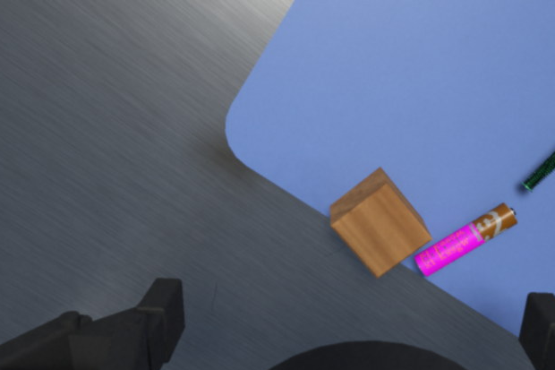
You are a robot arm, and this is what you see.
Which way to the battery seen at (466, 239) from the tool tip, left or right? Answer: Right
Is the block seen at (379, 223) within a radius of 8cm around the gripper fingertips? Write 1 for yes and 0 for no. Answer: 1
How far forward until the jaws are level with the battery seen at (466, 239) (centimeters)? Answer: About 6.4cm
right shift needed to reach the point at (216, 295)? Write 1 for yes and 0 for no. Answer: 0
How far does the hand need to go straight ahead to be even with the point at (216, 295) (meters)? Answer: About 0.073m
